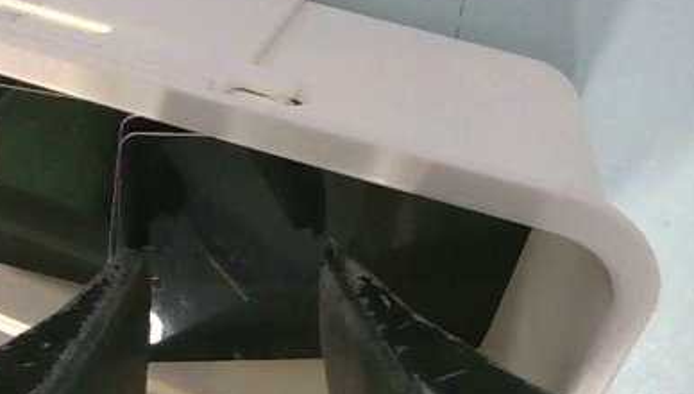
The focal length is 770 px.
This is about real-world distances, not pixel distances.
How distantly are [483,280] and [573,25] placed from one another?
54mm

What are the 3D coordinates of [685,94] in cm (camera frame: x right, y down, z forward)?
(6.4, -2.0, 15.7)

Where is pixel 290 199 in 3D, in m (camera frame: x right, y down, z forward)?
(-0.012, 0.000, 0.155)

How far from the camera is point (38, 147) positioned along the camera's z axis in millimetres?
163

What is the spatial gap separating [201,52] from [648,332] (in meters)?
0.125

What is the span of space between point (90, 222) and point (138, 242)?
0.067ft

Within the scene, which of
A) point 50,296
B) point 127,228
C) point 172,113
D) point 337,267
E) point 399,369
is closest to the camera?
point 399,369

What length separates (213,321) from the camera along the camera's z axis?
172 millimetres

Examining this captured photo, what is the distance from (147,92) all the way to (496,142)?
5.2cm

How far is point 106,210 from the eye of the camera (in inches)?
6.60

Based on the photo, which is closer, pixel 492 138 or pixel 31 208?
pixel 492 138

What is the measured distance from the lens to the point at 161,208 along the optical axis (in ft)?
0.507

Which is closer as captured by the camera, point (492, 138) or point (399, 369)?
point (399, 369)

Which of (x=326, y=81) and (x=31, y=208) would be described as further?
(x=31, y=208)

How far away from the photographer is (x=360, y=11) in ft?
0.537

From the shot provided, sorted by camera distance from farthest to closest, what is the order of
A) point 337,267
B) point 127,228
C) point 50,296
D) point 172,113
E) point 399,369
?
point 50,296 → point 127,228 → point 337,267 → point 172,113 → point 399,369

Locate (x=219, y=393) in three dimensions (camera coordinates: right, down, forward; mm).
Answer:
(-30, 45, 175)

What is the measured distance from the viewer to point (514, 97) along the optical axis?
13.6 cm

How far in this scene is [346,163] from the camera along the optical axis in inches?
4.28

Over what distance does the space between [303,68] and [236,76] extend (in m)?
0.014

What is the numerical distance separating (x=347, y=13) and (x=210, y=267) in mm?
61

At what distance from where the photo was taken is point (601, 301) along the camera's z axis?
0.115m

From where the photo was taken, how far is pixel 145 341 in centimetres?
12.7
